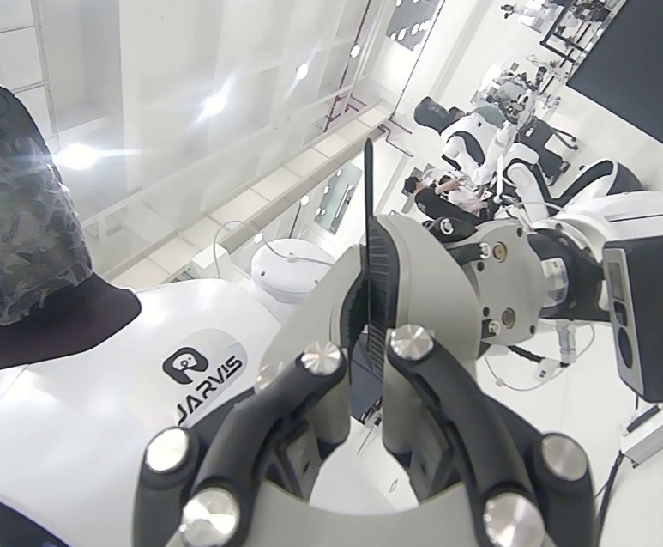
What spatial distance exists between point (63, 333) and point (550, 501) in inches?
17.14

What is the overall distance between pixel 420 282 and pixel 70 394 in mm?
357

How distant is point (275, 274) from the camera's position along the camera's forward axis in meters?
0.543

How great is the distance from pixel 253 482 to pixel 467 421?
39 millimetres

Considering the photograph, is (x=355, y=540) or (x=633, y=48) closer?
(x=355, y=540)

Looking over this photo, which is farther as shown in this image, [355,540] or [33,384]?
[33,384]

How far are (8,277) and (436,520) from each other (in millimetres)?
442

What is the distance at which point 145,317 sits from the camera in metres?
0.412

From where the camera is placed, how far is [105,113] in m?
3.641

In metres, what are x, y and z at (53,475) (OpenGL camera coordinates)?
(-0.205, -0.150, -0.315)

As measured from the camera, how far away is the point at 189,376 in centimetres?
36.5

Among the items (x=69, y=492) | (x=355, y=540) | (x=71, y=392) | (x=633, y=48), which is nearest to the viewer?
(x=355, y=540)

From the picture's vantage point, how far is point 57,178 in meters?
0.424

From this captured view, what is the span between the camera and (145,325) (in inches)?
15.83

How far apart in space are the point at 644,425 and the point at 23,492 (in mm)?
1658

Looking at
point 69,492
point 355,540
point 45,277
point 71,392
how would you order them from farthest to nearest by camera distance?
point 45,277 > point 71,392 > point 69,492 > point 355,540

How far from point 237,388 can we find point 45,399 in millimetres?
159

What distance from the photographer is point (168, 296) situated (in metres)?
0.444

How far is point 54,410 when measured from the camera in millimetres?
345

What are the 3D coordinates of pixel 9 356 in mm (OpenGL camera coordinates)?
(-299, -78, -393)

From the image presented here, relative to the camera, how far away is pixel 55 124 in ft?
11.428

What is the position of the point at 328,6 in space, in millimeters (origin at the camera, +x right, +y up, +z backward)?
(4, 3372, -4885)

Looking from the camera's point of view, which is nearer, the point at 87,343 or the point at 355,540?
the point at 355,540
